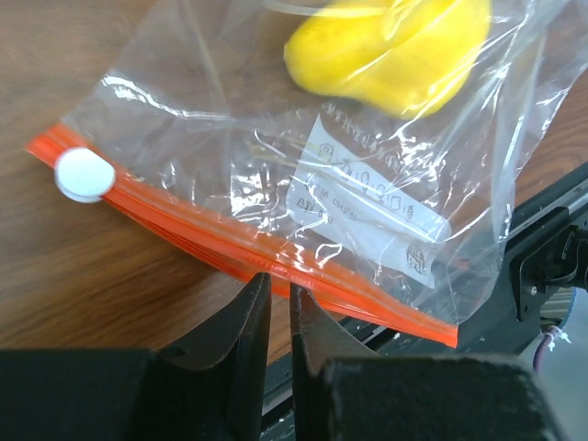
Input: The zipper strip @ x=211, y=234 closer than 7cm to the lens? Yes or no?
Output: No.
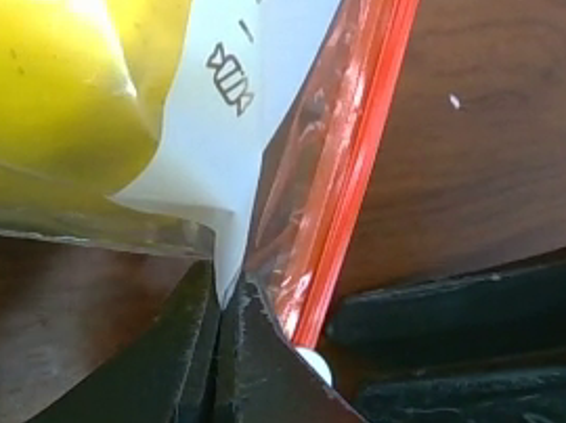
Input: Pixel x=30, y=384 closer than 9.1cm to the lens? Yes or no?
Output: No.
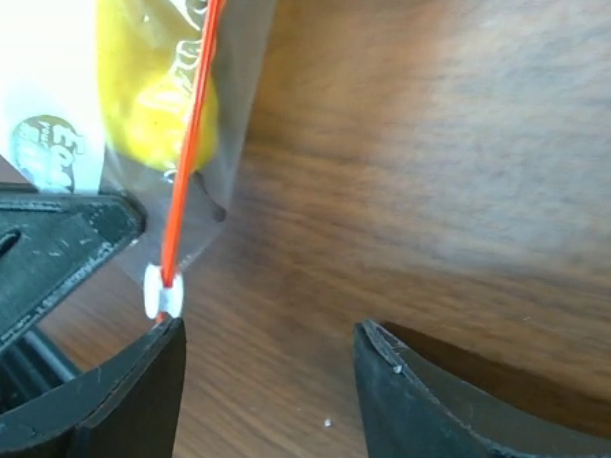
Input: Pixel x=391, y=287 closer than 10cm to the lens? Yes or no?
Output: No.
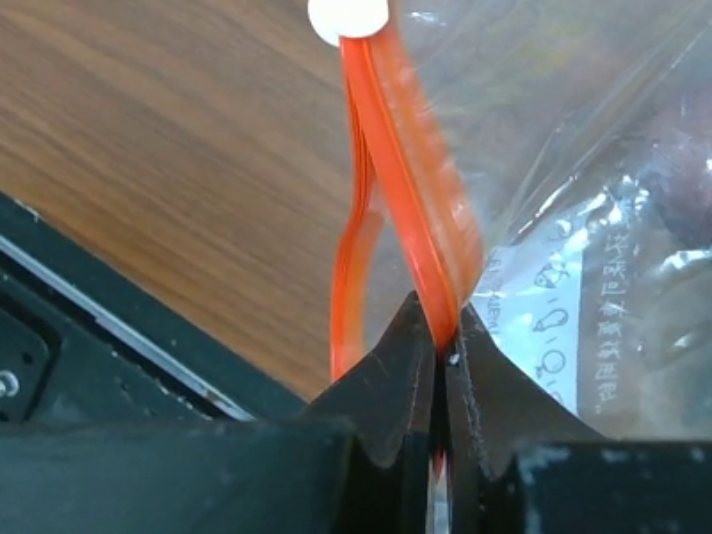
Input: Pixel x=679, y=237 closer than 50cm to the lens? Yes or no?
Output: Yes.
